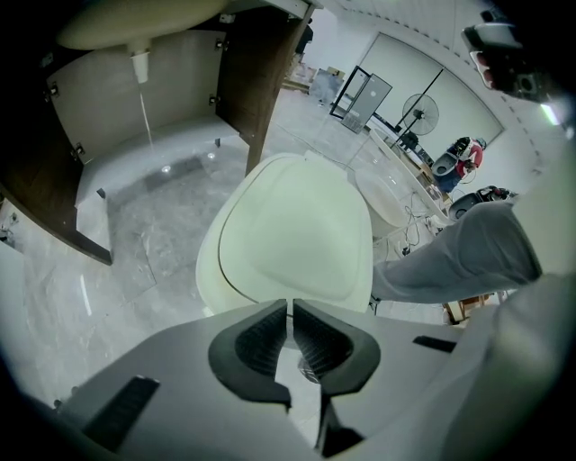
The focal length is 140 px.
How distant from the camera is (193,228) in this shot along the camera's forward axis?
493 mm

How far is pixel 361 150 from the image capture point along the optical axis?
1.61 meters

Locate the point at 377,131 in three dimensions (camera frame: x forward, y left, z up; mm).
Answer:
(568, -487, 568)

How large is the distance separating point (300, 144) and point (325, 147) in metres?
0.33

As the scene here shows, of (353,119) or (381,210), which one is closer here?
(381,210)

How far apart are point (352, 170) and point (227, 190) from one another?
1.14 meters

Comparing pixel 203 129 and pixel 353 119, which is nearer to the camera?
pixel 203 129

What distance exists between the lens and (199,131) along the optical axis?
45.9cm

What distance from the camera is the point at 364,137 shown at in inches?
86.06

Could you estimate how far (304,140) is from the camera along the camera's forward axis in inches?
45.50

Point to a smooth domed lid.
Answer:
(291,229)

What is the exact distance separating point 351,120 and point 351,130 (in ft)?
0.60

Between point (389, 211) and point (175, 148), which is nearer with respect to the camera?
point (175, 148)

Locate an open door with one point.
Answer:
(262, 81)

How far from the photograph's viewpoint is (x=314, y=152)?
1.09m

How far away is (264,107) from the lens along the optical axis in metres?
0.36

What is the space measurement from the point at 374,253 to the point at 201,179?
1.08 meters

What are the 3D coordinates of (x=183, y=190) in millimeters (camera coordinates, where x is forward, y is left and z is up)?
(542, 518, 207)

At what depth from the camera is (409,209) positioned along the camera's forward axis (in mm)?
1280
